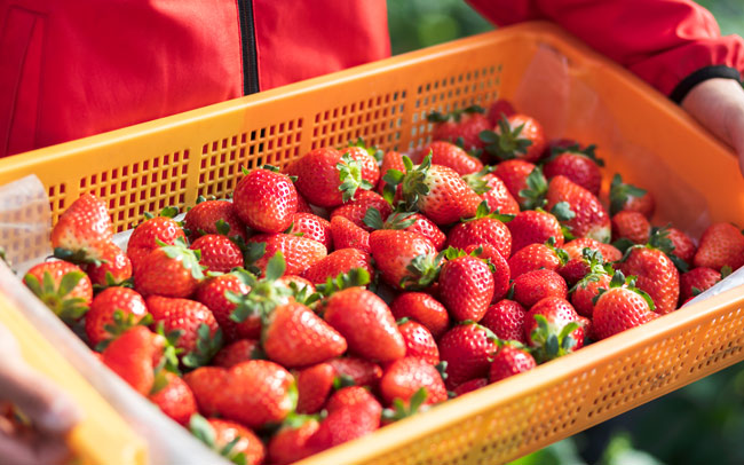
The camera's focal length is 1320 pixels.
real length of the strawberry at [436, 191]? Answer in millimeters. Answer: 51 millimetres
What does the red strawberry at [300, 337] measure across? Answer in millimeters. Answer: 29 millimetres
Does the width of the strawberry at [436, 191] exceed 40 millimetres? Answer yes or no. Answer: no
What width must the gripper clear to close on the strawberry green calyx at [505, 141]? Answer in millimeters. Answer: 34 millimetres
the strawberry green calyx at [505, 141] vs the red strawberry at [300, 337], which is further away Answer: the strawberry green calyx
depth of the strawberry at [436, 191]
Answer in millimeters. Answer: 720 millimetres
